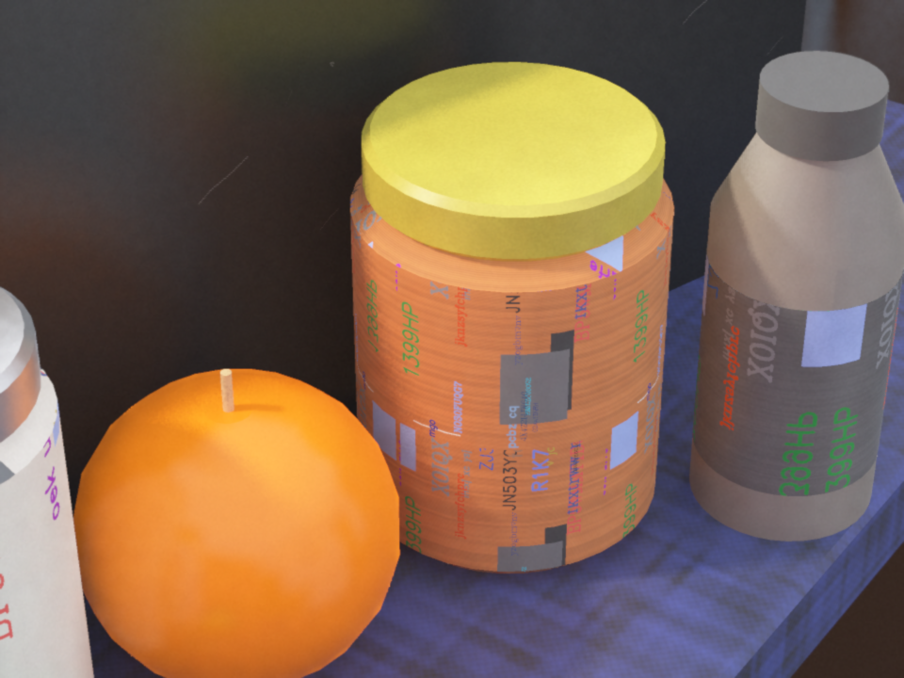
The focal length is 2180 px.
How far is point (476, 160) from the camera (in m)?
0.502
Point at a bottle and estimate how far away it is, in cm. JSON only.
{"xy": [799, 306], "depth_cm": 51.8}
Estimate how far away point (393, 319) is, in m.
0.513
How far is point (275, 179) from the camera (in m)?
0.536
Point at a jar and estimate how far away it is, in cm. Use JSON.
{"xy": [512, 311], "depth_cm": 49.6}
